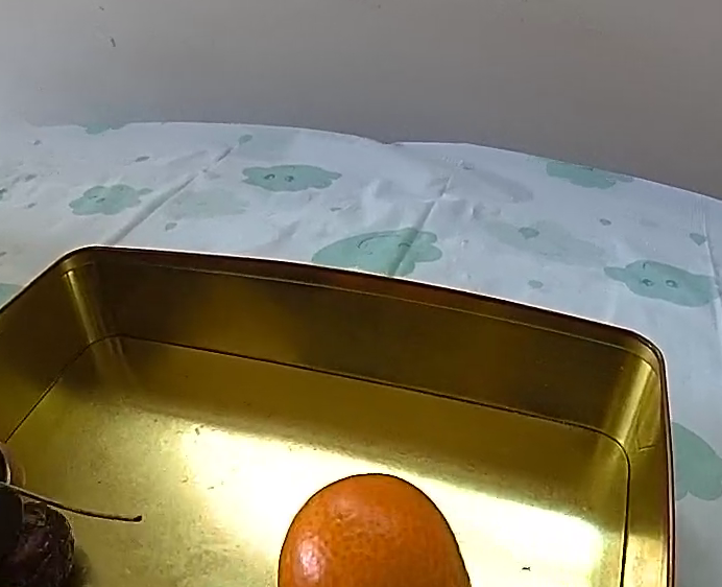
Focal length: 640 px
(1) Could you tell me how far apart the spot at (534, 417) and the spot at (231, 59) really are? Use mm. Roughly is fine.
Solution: 537 mm
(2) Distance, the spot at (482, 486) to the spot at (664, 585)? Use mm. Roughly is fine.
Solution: Around 90 mm, point to point.
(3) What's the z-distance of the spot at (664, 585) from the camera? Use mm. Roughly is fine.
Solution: It's about 122 mm away.
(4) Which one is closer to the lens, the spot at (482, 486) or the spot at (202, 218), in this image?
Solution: Looks like the spot at (482, 486).
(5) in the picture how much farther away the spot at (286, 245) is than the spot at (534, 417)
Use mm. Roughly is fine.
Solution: Roughly 119 mm.
